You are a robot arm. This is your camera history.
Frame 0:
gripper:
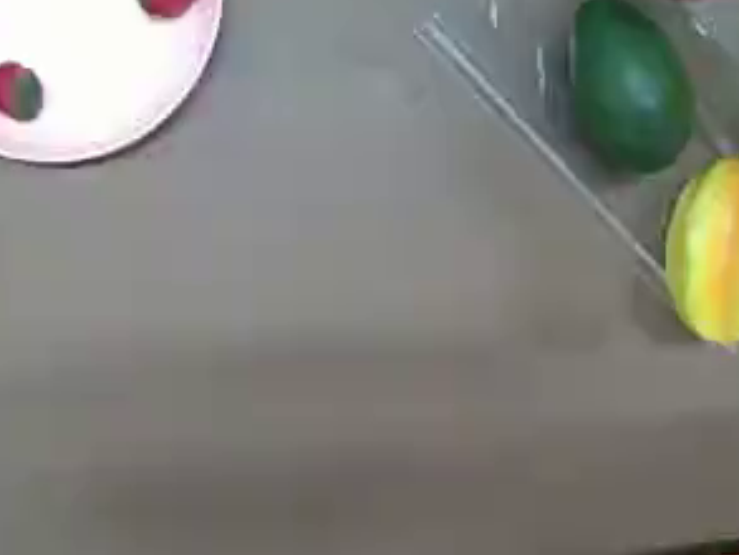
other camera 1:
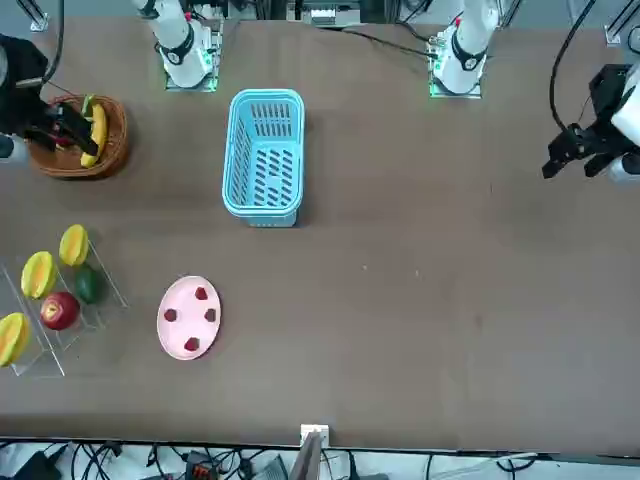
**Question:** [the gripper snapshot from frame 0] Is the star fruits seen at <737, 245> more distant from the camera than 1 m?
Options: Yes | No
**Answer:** No

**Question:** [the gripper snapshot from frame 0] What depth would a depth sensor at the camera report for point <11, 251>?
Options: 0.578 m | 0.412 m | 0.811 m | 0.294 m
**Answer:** 0.578 m

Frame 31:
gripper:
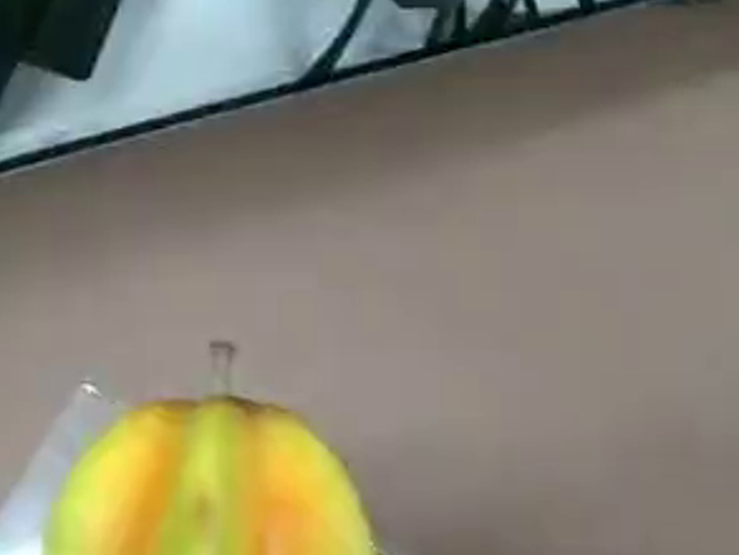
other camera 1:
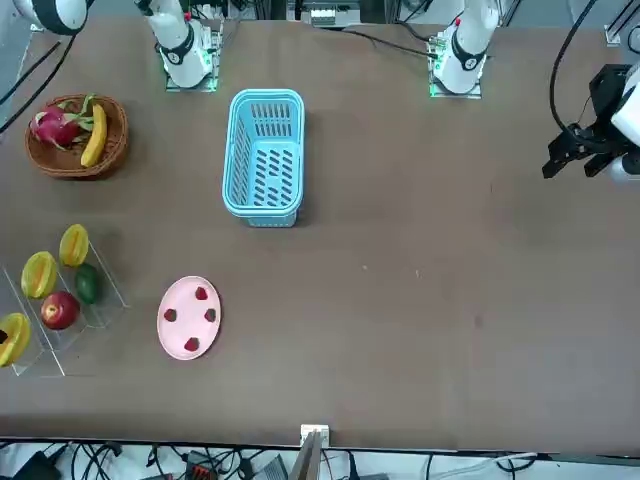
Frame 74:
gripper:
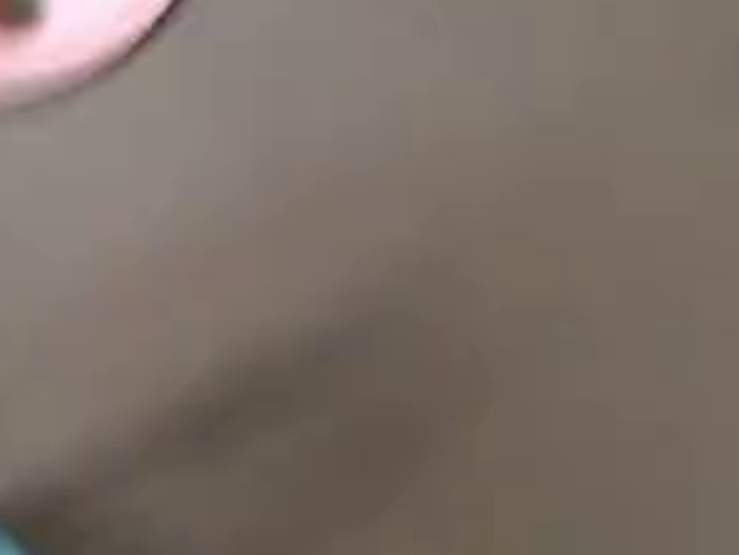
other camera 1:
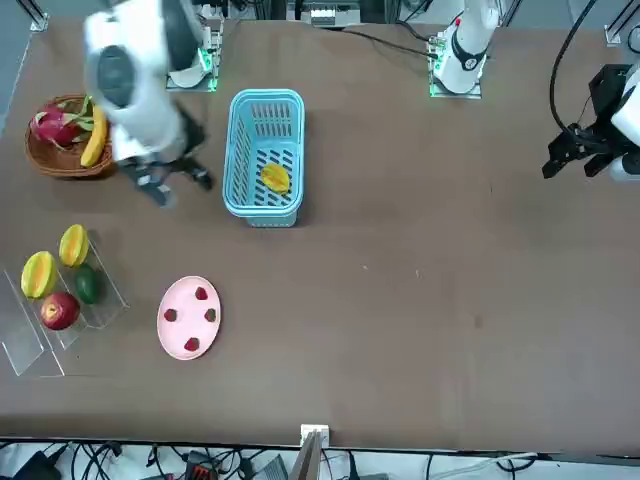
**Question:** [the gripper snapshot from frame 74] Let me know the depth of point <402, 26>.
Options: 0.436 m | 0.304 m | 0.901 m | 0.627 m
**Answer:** 0.436 m

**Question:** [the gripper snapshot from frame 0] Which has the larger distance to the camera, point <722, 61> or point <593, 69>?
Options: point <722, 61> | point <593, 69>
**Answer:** point <722, 61>

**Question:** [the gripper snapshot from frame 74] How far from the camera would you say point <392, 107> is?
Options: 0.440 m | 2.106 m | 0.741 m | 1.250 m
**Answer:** 0.440 m

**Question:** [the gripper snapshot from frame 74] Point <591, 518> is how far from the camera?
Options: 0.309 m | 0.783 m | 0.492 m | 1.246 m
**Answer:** 0.492 m

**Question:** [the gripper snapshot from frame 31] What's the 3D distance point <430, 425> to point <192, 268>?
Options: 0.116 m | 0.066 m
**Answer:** 0.116 m

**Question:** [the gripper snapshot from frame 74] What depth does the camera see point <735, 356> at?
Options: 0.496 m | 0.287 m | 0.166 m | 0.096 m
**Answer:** 0.496 m

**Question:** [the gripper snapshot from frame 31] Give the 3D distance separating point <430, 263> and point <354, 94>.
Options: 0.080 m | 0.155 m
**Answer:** 0.080 m

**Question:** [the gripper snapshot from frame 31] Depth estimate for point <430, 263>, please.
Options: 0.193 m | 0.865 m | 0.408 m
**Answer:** 0.408 m

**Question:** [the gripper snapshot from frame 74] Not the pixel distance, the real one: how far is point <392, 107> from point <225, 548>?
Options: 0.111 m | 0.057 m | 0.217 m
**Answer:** 0.217 m

